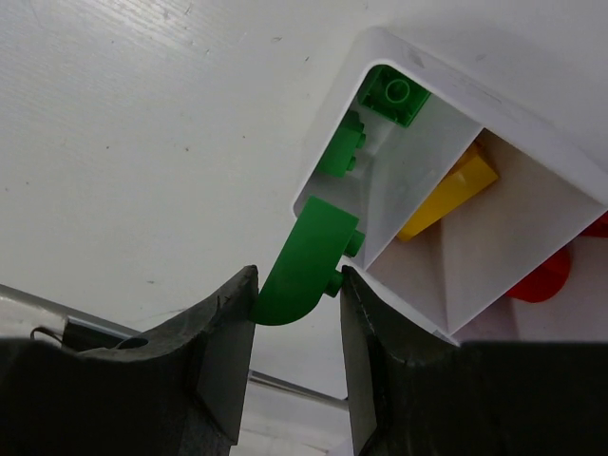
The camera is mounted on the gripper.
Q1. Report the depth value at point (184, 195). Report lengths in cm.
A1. 28.8 cm

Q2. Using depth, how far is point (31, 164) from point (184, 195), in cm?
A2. 11.6 cm

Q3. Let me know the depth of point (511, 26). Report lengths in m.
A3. 0.201 m

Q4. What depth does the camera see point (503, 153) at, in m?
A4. 0.201 m

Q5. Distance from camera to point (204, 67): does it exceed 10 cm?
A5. Yes

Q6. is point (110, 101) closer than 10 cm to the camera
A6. No

